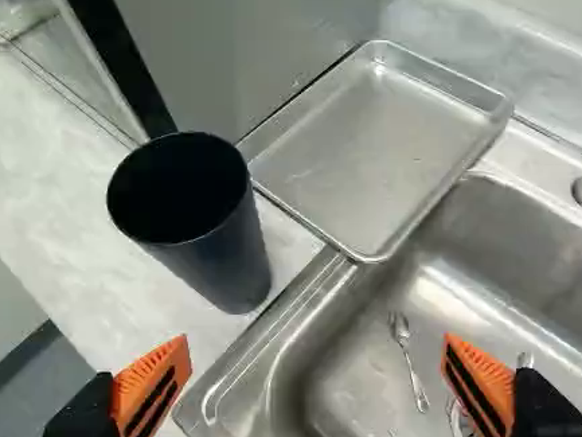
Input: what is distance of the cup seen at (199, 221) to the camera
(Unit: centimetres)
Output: about 29.2 cm
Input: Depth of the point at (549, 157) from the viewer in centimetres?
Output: about 41.1 cm
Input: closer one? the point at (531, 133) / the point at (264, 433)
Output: the point at (264, 433)
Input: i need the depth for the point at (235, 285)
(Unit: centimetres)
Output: about 26.8 cm
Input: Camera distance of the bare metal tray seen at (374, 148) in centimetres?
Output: about 44.1 cm
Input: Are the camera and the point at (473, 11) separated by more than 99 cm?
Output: no
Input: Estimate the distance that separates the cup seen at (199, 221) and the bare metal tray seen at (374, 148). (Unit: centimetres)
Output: about 26.0 cm
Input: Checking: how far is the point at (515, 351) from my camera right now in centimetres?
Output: about 46.4 cm
